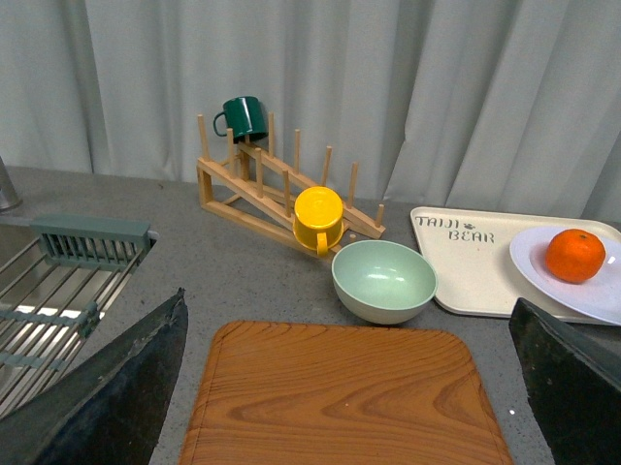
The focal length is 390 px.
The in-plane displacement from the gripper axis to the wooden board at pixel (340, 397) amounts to 2.1 centimeters right and 27.1 centimeters down.
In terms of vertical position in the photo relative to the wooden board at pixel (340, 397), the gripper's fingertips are further up.
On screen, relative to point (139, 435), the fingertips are higher.
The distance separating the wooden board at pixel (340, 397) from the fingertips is 32.7 centimeters.
